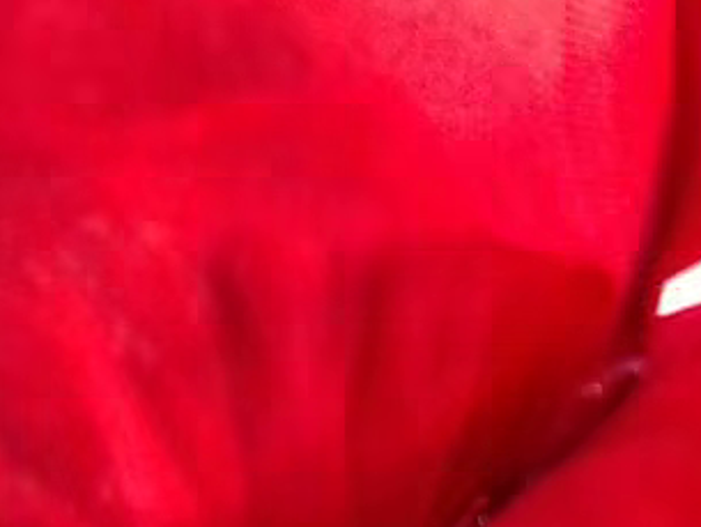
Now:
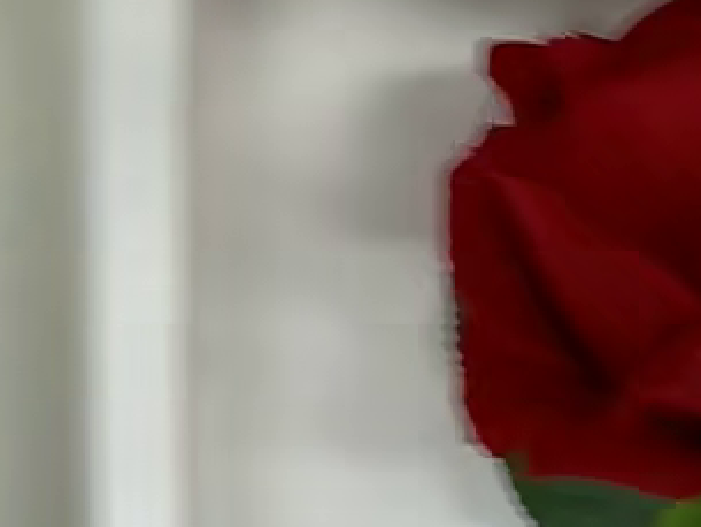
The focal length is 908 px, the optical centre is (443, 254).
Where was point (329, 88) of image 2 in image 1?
out of view
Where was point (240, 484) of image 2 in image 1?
out of view
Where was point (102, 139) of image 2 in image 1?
out of view
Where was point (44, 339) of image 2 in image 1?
out of view
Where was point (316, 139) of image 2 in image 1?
out of view
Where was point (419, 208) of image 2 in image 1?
out of view
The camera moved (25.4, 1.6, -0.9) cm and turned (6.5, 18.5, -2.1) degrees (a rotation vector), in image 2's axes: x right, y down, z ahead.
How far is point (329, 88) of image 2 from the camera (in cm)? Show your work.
Same point in image 1: out of view, so can't triangulate
Estimated depth ≈ 16.8 cm
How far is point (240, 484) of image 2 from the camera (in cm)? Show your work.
Same point in image 1: out of view, so can't triangulate
Estimated depth ≈ 18.0 cm
